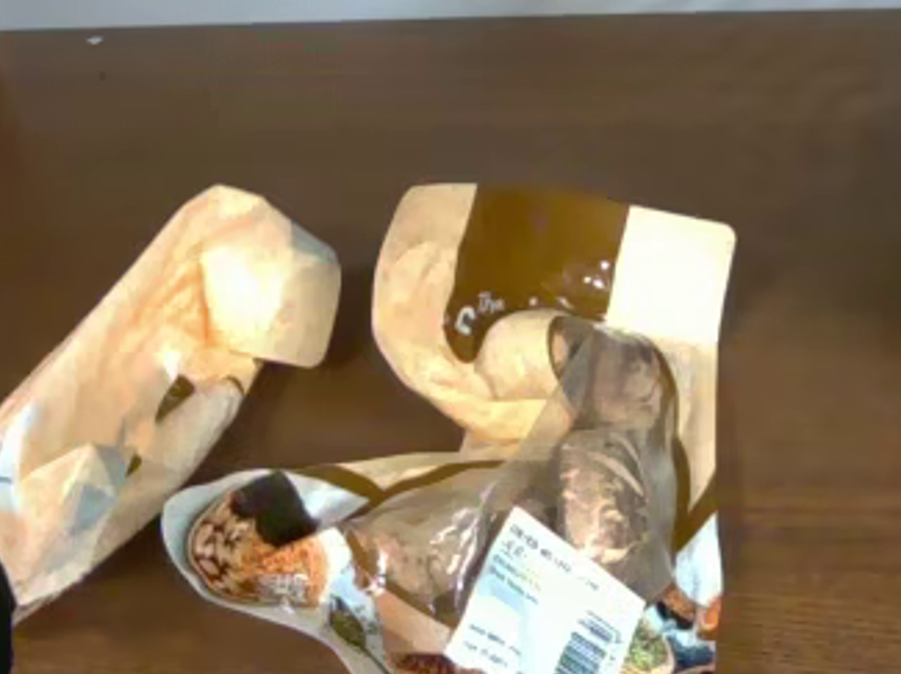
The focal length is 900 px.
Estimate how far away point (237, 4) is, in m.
0.645
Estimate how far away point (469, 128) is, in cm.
49.5
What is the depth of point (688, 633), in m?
0.240
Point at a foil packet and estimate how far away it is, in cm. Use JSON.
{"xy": [170, 317], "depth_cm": 33.3}
